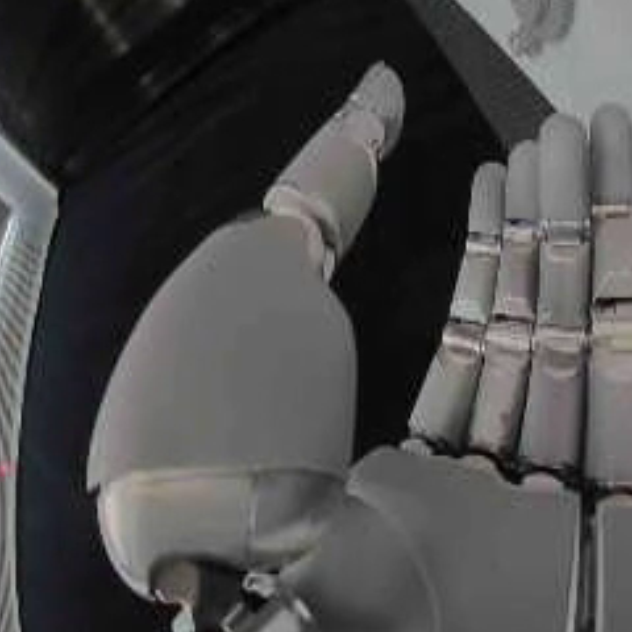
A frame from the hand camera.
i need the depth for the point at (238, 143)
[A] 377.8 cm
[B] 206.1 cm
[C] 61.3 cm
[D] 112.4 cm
D
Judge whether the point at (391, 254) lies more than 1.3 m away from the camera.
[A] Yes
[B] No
B
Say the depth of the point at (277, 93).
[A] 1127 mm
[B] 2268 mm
A
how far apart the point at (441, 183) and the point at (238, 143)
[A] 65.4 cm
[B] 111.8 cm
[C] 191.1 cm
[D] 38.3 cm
A
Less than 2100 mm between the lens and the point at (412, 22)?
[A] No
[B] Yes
B
